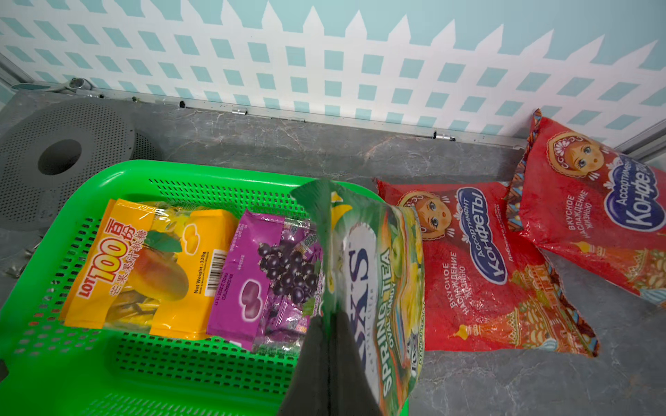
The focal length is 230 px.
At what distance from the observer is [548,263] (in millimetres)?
317

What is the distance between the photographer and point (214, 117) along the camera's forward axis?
437mm

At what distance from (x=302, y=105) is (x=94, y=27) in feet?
1.169

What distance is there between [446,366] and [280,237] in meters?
0.253

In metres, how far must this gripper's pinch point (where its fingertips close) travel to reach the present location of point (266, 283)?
0.183

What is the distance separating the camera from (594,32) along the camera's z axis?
29.2cm

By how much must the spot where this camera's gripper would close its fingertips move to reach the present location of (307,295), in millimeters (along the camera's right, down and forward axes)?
(-24, 45, 162)

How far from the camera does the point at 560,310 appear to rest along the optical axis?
11.61 inches

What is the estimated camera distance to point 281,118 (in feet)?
1.514

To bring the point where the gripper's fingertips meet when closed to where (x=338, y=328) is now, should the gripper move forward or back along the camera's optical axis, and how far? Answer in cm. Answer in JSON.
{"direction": "back", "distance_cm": 1.9}

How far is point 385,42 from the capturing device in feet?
1.109

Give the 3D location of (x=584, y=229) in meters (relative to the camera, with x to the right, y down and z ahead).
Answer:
(0.356, 0.036, 0.322)

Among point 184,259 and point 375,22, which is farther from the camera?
point 375,22

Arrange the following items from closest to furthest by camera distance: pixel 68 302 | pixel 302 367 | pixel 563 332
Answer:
pixel 302 367 → pixel 68 302 → pixel 563 332

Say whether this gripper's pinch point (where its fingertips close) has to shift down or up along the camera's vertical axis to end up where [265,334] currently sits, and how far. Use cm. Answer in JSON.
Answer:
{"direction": "down", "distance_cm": 7.6}

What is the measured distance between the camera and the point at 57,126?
0.342 metres

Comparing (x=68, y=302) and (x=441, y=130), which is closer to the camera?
(x=68, y=302)

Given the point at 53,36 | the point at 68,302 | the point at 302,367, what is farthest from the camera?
the point at 53,36

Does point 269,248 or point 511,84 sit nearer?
point 269,248

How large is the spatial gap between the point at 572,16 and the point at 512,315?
344 mm

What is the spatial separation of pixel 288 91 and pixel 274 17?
0.386ft

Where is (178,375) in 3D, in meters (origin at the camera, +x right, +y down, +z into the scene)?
(-0.180, 0.194, 0.280)

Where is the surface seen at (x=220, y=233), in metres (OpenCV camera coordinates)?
(-0.127, 0.034, 0.274)

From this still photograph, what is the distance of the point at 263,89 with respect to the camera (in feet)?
1.448

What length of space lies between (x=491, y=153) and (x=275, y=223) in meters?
0.389

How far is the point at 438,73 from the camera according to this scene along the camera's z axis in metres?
0.366

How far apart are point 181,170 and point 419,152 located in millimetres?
363
